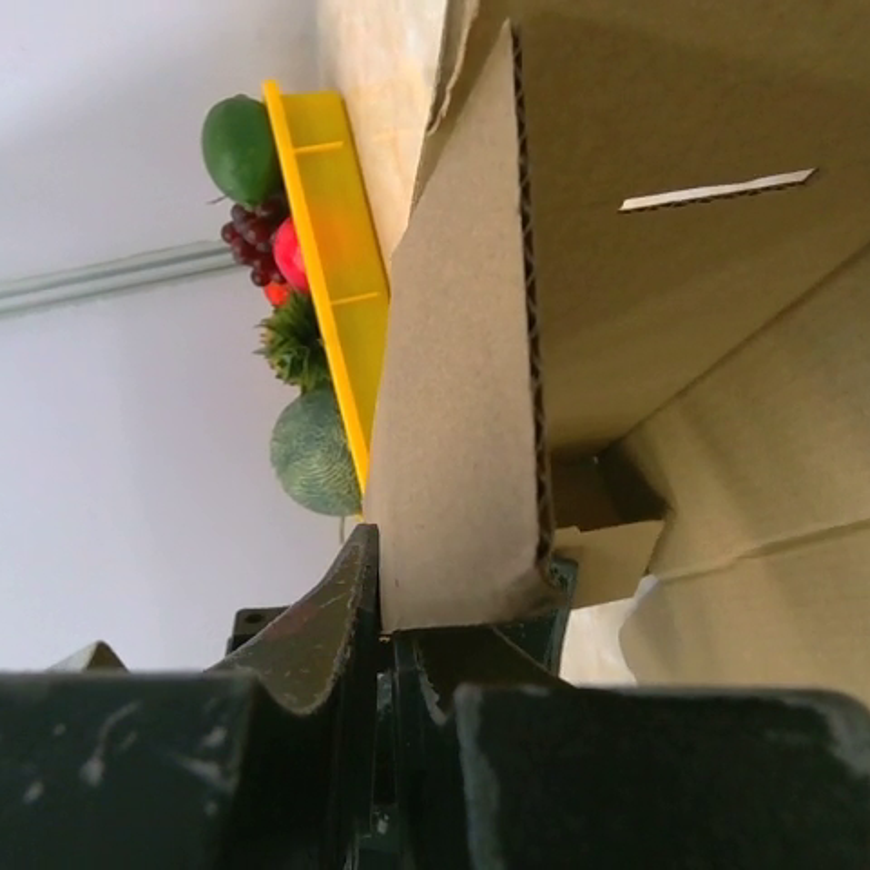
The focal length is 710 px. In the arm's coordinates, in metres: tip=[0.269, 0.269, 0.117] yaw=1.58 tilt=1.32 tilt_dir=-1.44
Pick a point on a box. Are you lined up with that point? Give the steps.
Box: pixel (762, 334)
Spot straight below the gripper: (817, 439)
Gap right in the image ~ -0.028 m
Gap up in the image ~ 0.006 m
Image right, in the arm's axes = (cos(yaw), sin(yaw)) = (cos(1.58), sin(1.58)) = (-0.009, 1.000)
Image up, in the arm's axes = (-sin(yaw), cos(yaw)) = (-1.000, -0.009)
Move = gap right * image right + gap up * image up = -0.028 * (-0.009, 1.000) + 0.006 * (-1.000, -0.009) = (-0.006, -0.028) m
Target = tip + move = (0.269, 0.269) + (-0.006, -0.028) = (0.263, 0.241) m
Distance to move = sqrt((-0.006)**2 + (-0.028)**2) = 0.029 m
Lined up (within 0.02 m)? 0.029 >= 0.02, so no
